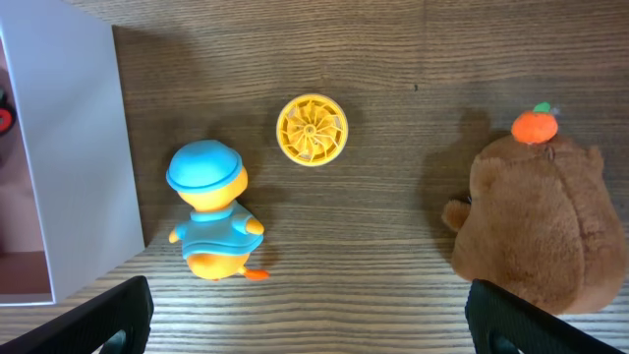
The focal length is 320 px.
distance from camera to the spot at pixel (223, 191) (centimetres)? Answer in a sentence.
The spot at pixel (223, 191) lies at roughly 22.4 cm from the camera.
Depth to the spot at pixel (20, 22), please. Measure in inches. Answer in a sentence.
The distance from the camera to the spot at pixel (20, 22) is 6.7 in.
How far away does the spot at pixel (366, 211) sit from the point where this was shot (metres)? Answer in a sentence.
The estimated depth of the spot at pixel (366, 211) from the camera is 0.258 m.
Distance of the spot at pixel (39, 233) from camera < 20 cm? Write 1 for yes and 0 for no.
0
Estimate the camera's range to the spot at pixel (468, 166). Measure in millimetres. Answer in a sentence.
The spot at pixel (468, 166) has a depth from the camera of 246 mm.
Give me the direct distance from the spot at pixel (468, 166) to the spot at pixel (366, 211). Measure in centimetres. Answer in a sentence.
The real-world distance between the spot at pixel (468, 166) and the spot at pixel (366, 211) is approximately 8.6 cm.
